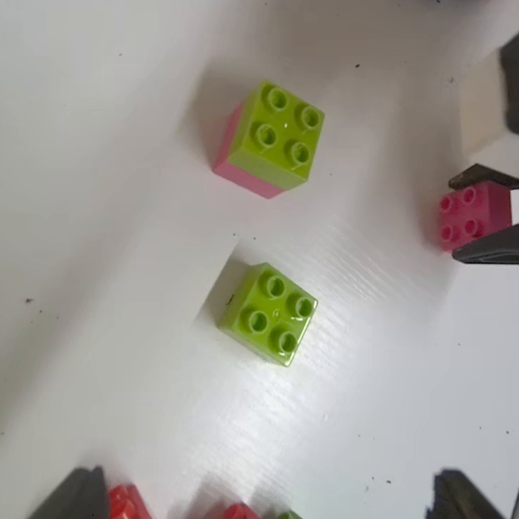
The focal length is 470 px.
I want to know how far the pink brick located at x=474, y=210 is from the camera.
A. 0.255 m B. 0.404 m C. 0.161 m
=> A
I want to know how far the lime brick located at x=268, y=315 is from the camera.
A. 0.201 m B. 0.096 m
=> A
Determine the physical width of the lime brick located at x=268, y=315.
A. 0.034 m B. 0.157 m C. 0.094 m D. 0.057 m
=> A
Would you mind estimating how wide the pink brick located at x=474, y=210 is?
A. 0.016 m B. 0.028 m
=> B
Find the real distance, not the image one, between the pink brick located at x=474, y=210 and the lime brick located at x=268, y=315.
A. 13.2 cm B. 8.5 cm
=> A
